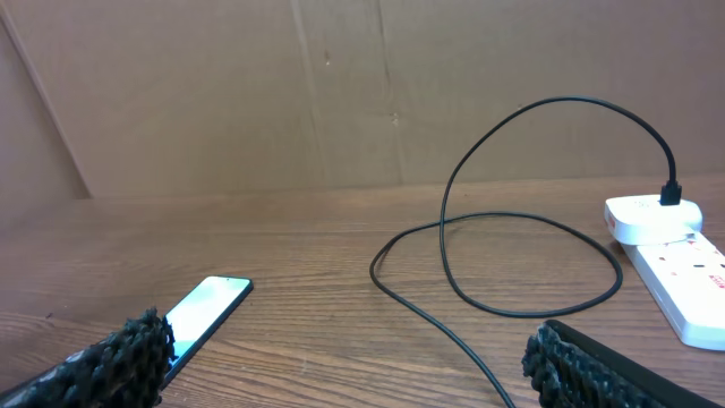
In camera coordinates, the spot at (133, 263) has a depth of 571 mm.
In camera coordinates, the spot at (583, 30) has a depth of 485 mm.
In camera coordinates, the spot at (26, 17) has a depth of 761 mm.
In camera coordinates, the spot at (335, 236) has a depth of 530 mm.
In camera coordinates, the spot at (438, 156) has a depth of 614 mm.
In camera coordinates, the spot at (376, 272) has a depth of 432 mm.
